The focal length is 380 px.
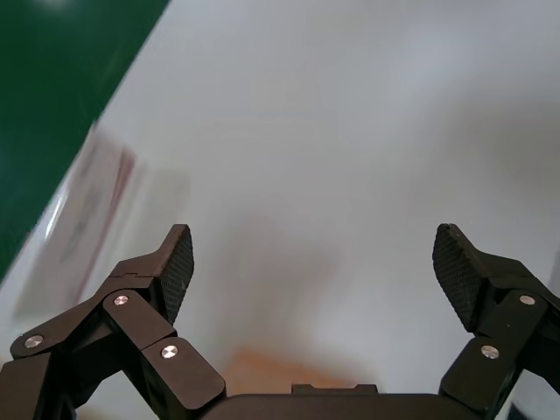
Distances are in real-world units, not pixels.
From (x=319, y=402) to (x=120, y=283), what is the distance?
0.074m

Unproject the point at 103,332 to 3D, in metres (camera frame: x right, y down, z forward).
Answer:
(-0.047, 0.033, 0.100)

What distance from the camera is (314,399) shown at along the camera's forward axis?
0.071 metres

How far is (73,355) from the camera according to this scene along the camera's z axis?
0.310 ft

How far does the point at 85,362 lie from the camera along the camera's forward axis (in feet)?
0.322

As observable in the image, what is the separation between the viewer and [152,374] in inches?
3.25

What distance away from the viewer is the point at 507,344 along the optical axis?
85 mm

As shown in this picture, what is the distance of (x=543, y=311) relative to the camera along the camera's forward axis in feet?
0.319

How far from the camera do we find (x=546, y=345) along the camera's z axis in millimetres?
98

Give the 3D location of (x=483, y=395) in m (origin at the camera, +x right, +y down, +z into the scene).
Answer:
(0.039, 0.036, 0.072)

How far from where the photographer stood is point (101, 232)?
29.7cm

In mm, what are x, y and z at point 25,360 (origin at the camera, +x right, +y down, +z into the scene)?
(-58, 34, 86)

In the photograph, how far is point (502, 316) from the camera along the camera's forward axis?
9.5 cm

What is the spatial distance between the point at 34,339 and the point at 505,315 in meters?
0.119
